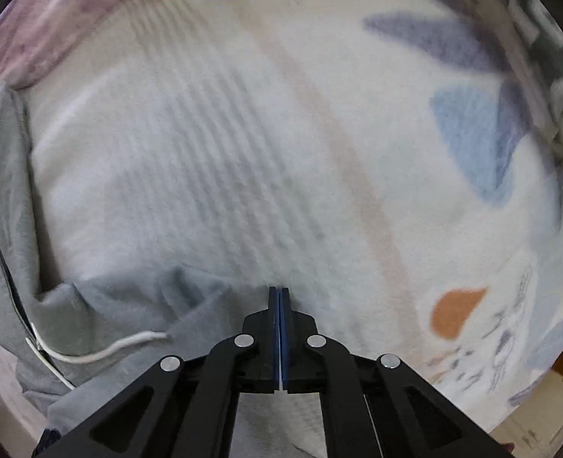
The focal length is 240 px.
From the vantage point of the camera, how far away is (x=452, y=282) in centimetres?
12.0

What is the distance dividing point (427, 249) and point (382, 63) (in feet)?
0.400

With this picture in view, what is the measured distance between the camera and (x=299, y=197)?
4.68 inches

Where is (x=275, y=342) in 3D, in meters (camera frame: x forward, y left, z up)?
(0.078, 0.002, -0.041)

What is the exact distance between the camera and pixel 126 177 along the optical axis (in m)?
0.120

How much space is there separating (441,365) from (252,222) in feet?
0.574

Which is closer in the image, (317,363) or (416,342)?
(317,363)

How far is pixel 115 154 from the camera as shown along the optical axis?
4.67 inches

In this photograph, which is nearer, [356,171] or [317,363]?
[317,363]

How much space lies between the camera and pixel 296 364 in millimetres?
68

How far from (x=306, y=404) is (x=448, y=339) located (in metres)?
0.111

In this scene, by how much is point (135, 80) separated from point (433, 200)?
215mm

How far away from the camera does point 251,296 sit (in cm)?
12.0

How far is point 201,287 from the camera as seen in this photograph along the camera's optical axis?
0.118 meters

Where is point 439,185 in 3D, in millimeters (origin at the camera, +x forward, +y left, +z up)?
(117, -98, 27)

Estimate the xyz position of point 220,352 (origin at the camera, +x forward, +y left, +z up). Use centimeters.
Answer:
(6.8, 2.0, -4.1)

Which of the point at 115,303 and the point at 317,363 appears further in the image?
the point at 115,303

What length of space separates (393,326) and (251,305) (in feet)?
0.284

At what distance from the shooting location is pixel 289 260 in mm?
121

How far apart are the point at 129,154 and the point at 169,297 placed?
0.093 m

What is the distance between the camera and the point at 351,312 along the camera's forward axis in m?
0.120
